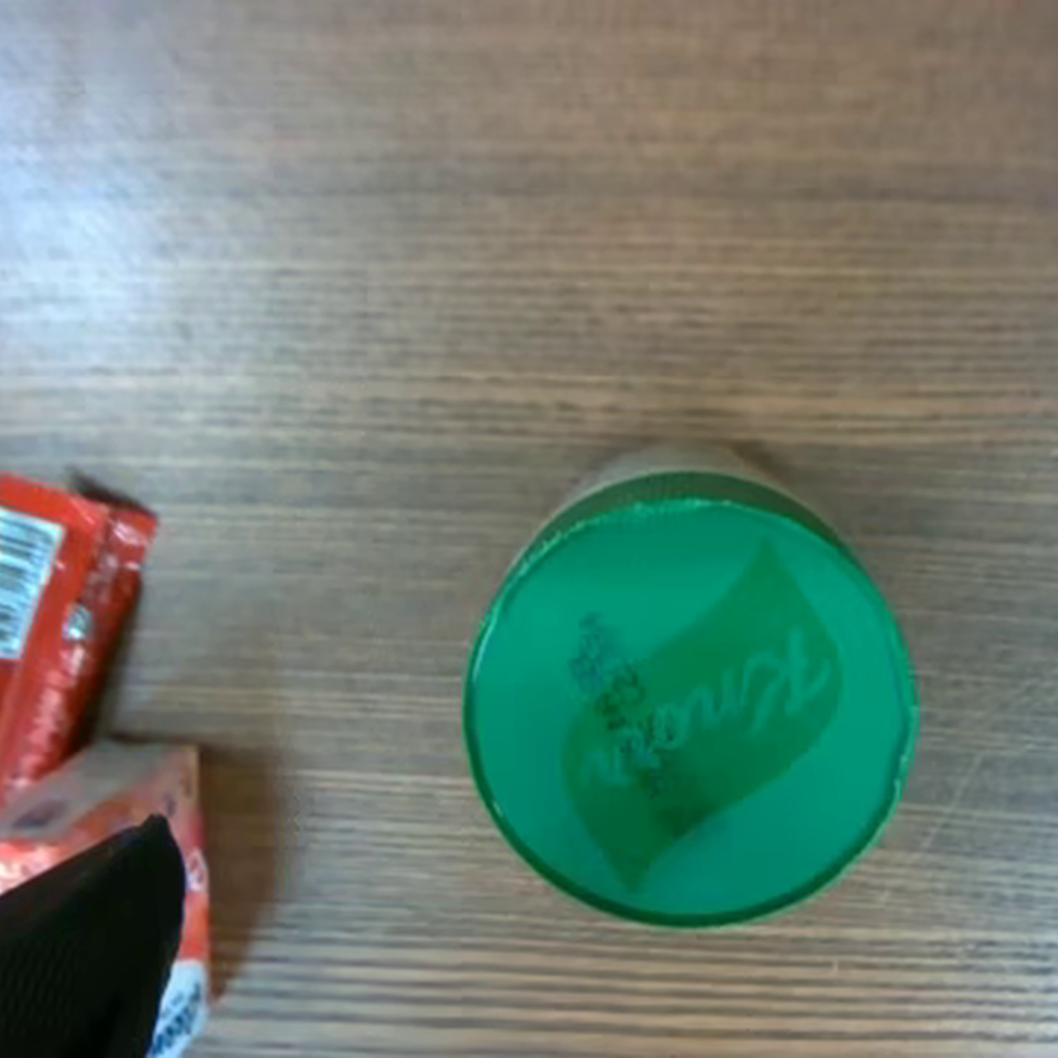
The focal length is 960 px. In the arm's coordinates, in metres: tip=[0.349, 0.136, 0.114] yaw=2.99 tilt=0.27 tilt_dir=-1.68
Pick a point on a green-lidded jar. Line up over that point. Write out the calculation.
Green-lidded jar: pixel (692, 692)
Spot straight below the gripper: (644, 736)
Gap right in the image ≈ 0.006 m
Gap up in the image ≈ 0.006 m
Image right, in the arm's axes = (cos(yaw), sin(yaw)) = (cos(2.99), sin(2.99)) = (-0.989, 0.151)
Image up, in the arm's axes = (-sin(yaw), cos(yaw)) = (-0.151, -0.989)
Move = gap right × image right + gap up × image up = 0.006 × (-0.989, 0.151) + 0.006 × (-0.151, -0.989) = (-0.007, -0.005) m
Target = tip + move = (0.349, 0.136) + (-0.007, -0.005) = (0.342, 0.131) m
Length of the move = √((-0.007)² + (-0.005)²) = 0.009 m
Lined up to begin with (within 0.02 m)? 0.009 < 0.02, so yes
